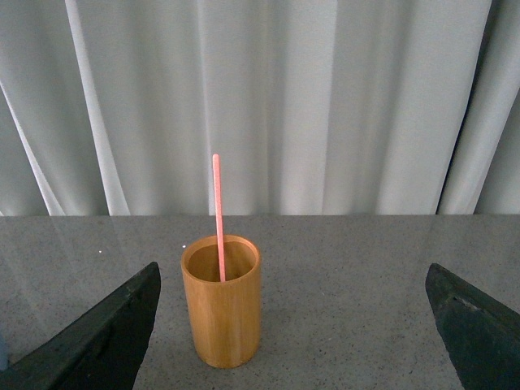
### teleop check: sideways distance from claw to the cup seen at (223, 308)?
4.6 cm left

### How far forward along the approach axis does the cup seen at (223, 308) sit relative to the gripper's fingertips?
approx. 14.8 cm

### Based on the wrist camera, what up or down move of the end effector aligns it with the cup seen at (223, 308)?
18.5 cm down

